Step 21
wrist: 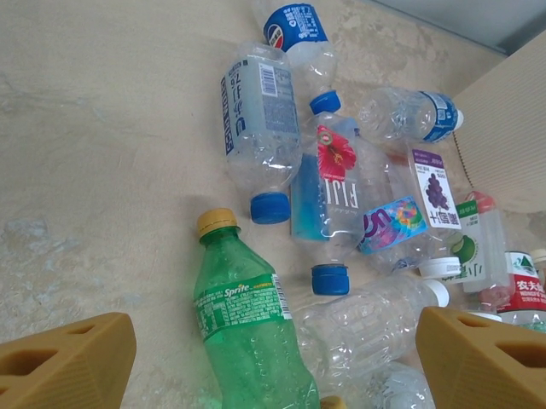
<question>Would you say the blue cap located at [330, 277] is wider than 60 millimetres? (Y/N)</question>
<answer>N</answer>
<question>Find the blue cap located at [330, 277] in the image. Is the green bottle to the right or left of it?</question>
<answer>Left</answer>
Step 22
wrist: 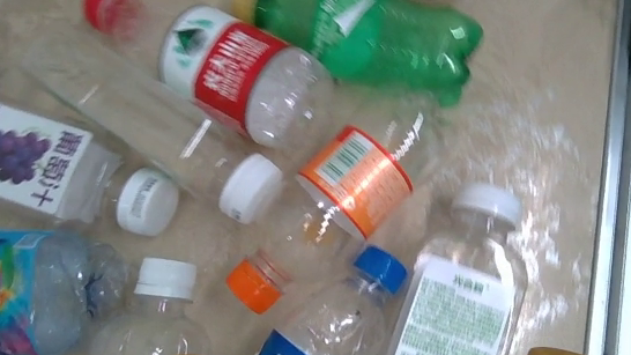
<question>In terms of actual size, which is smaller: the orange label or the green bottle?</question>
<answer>The orange label</answer>
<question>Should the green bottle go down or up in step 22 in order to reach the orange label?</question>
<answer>Down</answer>
